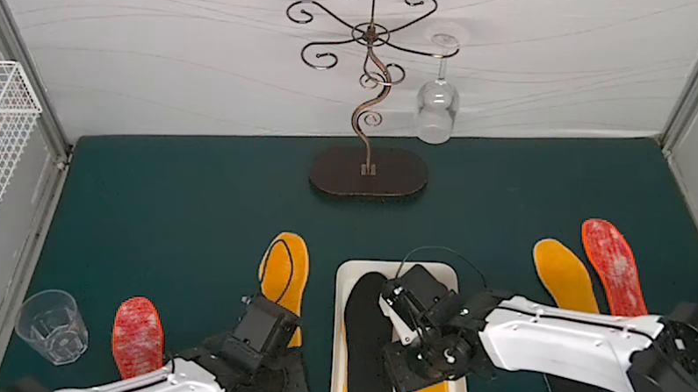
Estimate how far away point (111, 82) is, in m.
1.167
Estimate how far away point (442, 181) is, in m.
1.183
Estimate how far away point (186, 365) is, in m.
0.650
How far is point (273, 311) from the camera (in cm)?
72.2
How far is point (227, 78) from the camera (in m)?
1.152
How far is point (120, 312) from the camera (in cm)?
99.1
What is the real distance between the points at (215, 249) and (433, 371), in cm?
45.2
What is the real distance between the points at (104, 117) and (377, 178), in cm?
53.2
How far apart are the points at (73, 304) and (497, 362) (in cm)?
60.1
